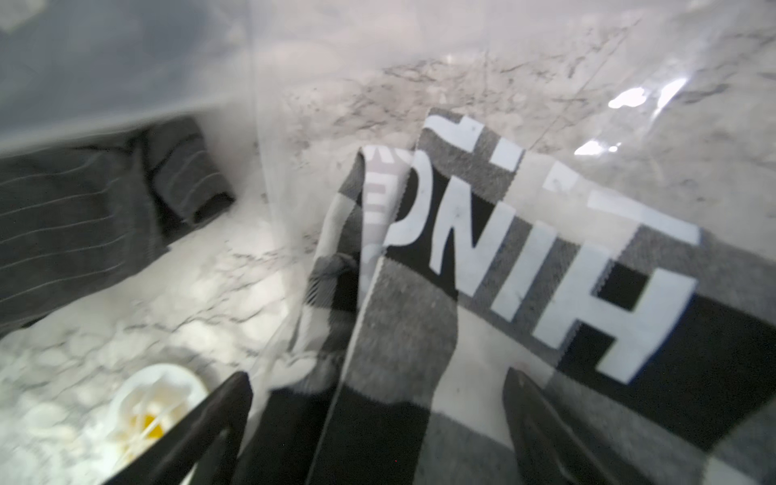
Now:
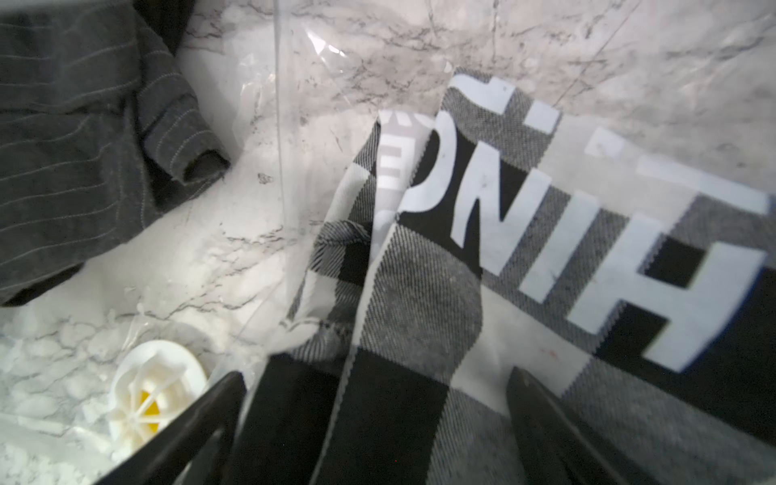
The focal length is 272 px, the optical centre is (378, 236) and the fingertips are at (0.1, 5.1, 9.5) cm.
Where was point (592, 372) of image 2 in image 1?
[555, 384]
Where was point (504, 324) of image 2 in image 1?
[480, 339]
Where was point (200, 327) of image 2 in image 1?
[208, 339]
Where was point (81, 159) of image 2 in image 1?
[89, 192]
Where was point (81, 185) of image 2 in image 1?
[90, 218]
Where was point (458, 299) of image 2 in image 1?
[437, 323]
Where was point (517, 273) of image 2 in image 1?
[489, 294]
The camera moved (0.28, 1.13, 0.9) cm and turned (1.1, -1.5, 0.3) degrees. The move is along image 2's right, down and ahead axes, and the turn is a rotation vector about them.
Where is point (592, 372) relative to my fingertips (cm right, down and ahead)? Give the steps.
In image 1: (555, 384)
Lens distortion: small, but non-square pixels can throw off triangulation
Depth ≈ 8.9 cm
Right of the camera ≈ 7.0 cm
Down from the camera ≈ 4.1 cm
Offset = (right, down, depth) - fingertips = (7.0, 4.1, 8.9) - (0.1, 5.1, 9.5) = (6.9, -1.0, -0.6) cm
Between the fingers? no
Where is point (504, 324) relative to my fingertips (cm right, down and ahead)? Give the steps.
In image 1: (480, 339)
Lens distortion: small, but non-square pixels can throw off triangulation
Depth ≈ 9.7 cm
Right of the camera ≈ 4.5 cm
Down from the camera ≈ 2.9 cm
Offset = (right, down, depth) - fingertips = (4.5, 2.9, 9.7) - (0.1, 5.1, 9.5) = (4.4, -2.2, 0.2) cm
Between the fingers? no
